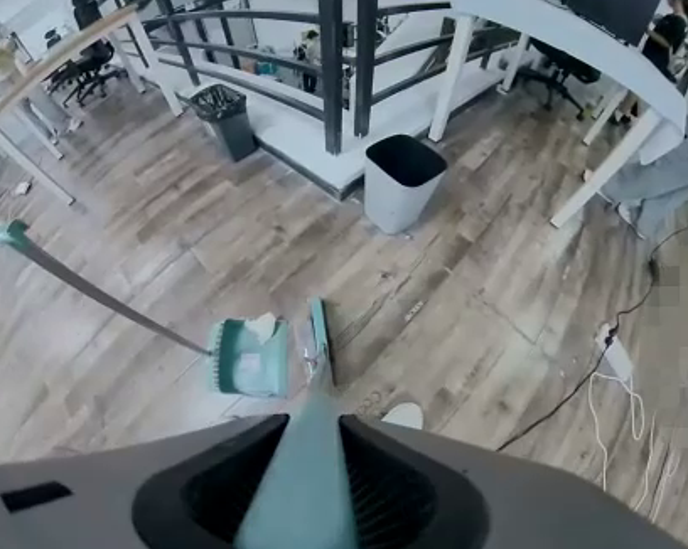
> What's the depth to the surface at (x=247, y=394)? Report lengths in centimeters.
69.5
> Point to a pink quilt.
Not in the image.
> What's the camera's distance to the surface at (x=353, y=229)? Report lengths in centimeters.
96.4
